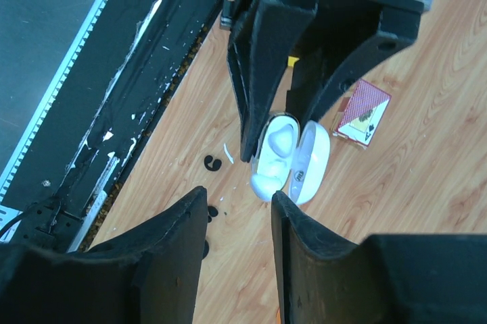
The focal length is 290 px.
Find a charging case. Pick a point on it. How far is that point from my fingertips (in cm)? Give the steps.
Where the fingertips would meet: at (238, 195), depth ≈ 14.9 cm
Charging case: at (287, 154), depth ≈ 17.5 cm
Ahead = object depth − fingertip depth = 17.5 − 14.9 = 2.6 cm
Right of the fingertips ≈ 2.9 cm
Down from the fingertips ≈ -2.1 cm
Straight-line distance = √(ahead² + right² + down²) = √(2.6² + 2.9² + (-2.1)²) = 4.4 cm
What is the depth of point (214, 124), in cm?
42.8
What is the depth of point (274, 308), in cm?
50.9
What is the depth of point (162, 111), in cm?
41.3
